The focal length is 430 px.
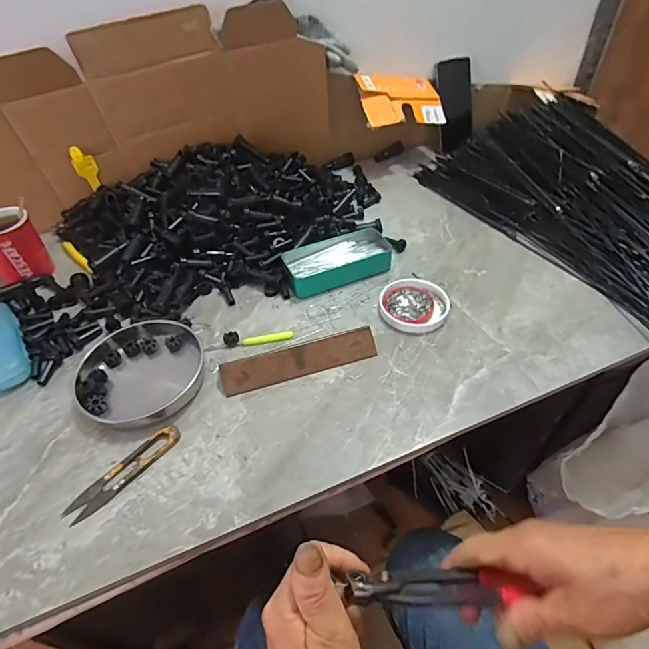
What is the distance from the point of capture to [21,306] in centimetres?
61.3

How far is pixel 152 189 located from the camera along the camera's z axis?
712 mm

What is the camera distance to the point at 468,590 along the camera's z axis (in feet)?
1.005

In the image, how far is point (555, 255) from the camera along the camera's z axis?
0.644m

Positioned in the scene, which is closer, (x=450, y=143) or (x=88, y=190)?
(x=88, y=190)

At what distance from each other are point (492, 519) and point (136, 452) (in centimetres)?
100.1

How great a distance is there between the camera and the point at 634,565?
246mm

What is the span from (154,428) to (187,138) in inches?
20.95

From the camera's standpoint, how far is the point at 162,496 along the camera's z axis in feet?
1.349

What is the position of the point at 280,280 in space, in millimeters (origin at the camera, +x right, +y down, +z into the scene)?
(-61, -61, 603)

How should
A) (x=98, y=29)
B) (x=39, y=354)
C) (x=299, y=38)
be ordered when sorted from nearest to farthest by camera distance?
(x=39, y=354)
(x=98, y=29)
(x=299, y=38)

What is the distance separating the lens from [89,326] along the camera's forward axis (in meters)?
0.571

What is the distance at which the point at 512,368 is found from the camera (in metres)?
0.502

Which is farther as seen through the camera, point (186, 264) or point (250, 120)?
point (250, 120)

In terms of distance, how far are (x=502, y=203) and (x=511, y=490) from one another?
706mm

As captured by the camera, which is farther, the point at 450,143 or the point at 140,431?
the point at 450,143

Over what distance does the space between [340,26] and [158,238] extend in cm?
62.7

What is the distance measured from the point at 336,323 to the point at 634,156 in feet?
1.974

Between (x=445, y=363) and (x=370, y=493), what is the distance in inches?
31.34

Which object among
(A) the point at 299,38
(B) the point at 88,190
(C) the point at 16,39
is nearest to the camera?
(A) the point at 299,38

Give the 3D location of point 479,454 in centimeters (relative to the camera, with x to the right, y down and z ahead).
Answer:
(38.6, 32.5, 105.7)

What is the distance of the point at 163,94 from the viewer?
0.695 m

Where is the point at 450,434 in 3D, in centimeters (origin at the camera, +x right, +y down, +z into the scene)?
(13.3, 11.6, 44.8)
